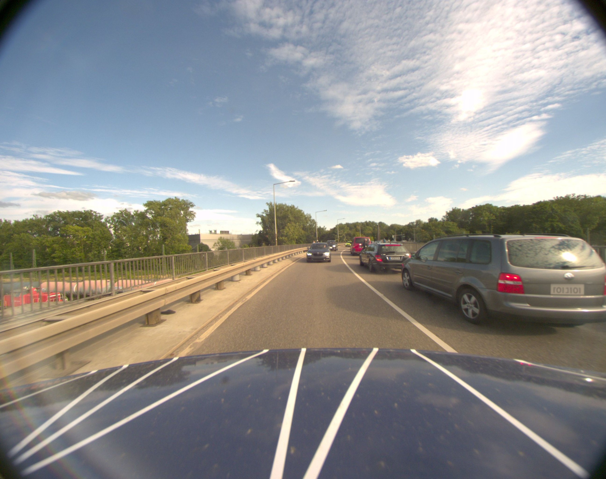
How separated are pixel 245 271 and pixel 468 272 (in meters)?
6.46

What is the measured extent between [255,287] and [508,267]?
6.50m

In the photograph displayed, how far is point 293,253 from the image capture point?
19.1 meters

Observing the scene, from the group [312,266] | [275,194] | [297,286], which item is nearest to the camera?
[297,286]

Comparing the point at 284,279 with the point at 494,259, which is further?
the point at 284,279

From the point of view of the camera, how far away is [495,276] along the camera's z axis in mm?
3405

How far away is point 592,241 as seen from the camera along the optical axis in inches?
3074

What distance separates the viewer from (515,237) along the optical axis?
2777 inches

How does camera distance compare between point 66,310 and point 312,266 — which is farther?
point 312,266

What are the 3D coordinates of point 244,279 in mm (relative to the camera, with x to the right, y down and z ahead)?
(-2418, 1546, 8669)

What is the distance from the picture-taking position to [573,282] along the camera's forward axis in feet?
9.95

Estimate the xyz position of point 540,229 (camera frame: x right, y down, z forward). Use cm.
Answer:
(8408, -429, 7577)

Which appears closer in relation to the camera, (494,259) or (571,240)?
(494,259)

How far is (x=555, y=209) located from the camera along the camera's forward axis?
7582cm

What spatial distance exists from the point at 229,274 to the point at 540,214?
4483 inches

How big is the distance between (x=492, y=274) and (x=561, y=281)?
2.51ft

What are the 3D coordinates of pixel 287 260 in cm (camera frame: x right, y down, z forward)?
(-130, 151, 1704)

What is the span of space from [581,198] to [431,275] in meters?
125

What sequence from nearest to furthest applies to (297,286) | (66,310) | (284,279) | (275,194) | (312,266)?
(66,310) → (297,286) → (284,279) → (312,266) → (275,194)

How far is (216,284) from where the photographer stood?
5520 millimetres

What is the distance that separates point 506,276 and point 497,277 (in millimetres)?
177

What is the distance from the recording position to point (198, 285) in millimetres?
4641

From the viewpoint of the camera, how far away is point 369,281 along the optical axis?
8.59 meters
